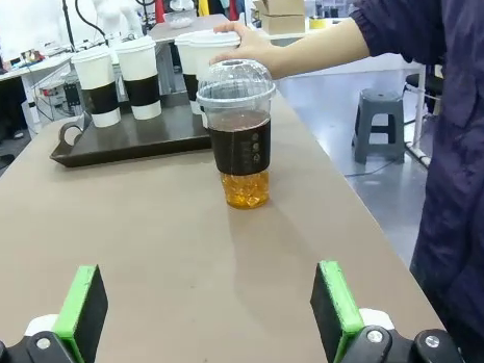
Q1. Please work out how wide the white cup located at [92, 62] is.
A1. Close to 7.4 centimeters.

